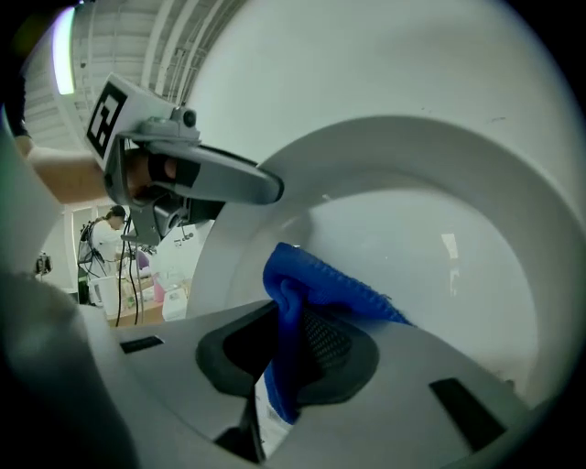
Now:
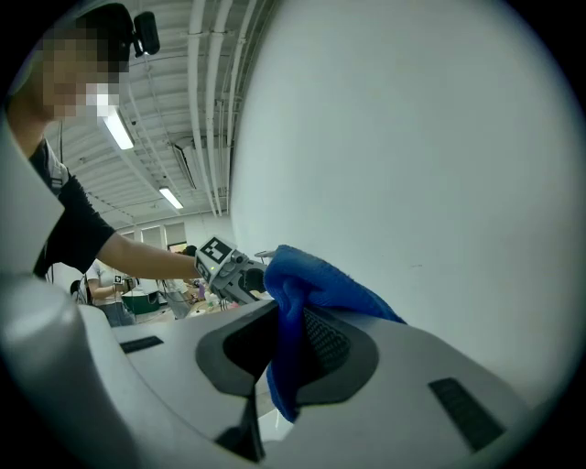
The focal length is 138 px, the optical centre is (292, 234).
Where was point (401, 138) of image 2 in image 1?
out of view
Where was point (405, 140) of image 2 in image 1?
out of view
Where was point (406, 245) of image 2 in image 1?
out of view
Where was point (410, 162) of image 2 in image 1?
out of view
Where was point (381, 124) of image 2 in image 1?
out of view
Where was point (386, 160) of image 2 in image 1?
out of view
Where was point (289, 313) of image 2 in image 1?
on the gripper
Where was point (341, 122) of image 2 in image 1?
out of view
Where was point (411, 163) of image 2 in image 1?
out of view
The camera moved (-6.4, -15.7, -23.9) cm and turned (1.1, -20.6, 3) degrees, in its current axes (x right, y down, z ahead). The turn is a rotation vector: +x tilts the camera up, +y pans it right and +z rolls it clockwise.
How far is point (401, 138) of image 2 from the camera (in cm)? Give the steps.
In image 1: out of view, so can't triangulate
Depth by eye ≈ 18.0 cm
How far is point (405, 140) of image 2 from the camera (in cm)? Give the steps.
In image 1: out of view, so can't triangulate
Depth by eye ≈ 17.5 cm
